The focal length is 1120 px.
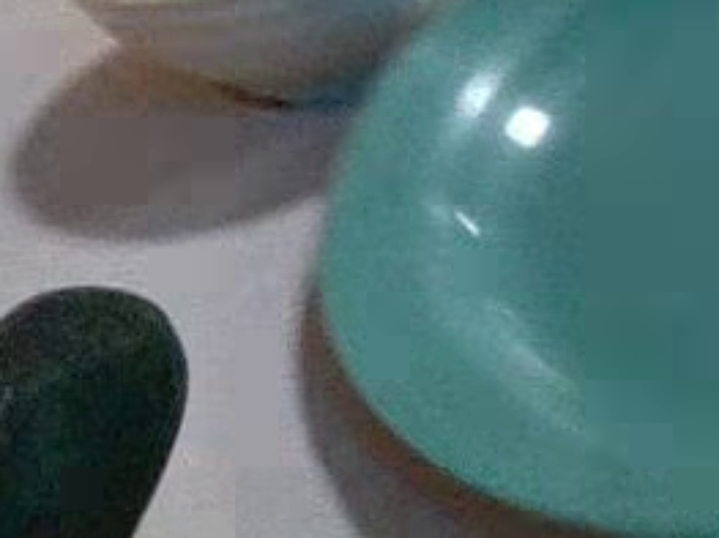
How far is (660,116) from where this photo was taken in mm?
268

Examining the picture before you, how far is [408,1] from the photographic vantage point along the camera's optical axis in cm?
30.7

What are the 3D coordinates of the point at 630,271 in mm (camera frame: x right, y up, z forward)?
(56, -1, 229)

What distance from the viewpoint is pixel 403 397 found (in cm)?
20.6

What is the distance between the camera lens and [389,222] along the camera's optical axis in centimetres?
24.6

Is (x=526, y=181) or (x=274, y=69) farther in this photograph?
(x=274, y=69)

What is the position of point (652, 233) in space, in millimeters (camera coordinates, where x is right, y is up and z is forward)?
(63, 7, 236)

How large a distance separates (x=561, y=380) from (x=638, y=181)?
0.205ft

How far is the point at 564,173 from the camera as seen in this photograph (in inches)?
10.29

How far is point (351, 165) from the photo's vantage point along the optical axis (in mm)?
257

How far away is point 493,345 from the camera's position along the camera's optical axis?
0.728 ft

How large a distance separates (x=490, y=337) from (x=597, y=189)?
0.052 metres

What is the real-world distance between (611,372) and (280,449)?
0.216 feet

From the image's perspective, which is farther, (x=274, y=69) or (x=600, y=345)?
(x=274, y=69)

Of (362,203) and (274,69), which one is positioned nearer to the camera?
(362,203)

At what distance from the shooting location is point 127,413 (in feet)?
0.299

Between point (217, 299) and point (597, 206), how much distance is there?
0.091 metres

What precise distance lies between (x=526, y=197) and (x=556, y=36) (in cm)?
6.3

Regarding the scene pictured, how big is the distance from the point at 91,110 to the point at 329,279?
0.170 metres

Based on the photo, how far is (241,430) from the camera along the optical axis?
22.8 centimetres

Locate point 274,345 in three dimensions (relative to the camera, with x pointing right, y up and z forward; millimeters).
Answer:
(-18, -17, 247)
